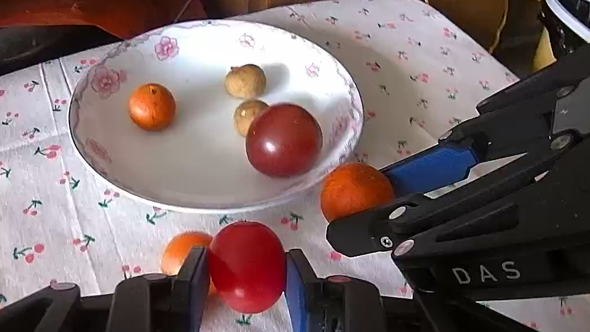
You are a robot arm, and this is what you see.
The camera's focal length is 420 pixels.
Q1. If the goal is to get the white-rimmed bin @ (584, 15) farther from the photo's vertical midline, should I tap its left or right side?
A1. Left

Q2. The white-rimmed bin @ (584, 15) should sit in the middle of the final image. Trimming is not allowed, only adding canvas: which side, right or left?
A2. Right

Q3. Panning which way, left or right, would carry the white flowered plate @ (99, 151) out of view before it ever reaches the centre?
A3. Right

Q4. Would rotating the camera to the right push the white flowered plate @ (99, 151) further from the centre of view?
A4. Yes

